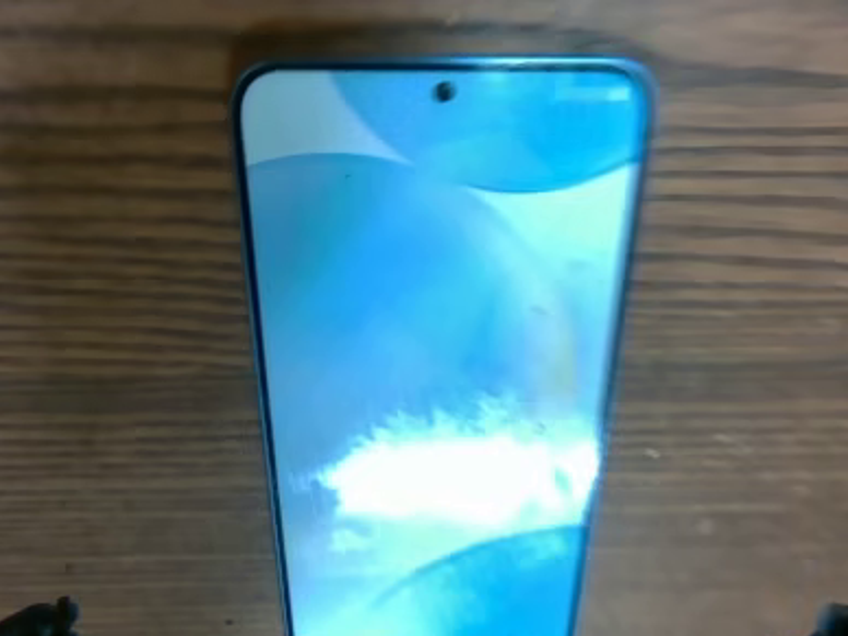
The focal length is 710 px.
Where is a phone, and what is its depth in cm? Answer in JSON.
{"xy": [442, 173], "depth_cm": 12.8}
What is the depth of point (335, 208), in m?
0.13
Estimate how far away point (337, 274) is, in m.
0.14
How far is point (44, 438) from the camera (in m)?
0.16
